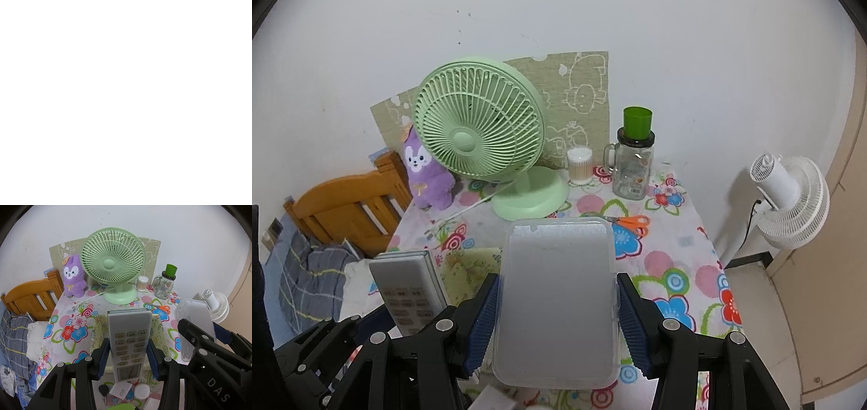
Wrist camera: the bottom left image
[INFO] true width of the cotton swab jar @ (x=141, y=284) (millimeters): 56
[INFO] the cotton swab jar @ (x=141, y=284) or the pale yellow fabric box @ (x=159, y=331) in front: pale yellow fabric box
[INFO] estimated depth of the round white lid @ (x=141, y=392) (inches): 8.4
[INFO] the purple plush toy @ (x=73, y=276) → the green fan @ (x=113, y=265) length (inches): 10.0
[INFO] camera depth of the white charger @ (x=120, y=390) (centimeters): 20.8
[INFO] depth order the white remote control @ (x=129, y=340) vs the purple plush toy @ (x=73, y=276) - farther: purple plush toy
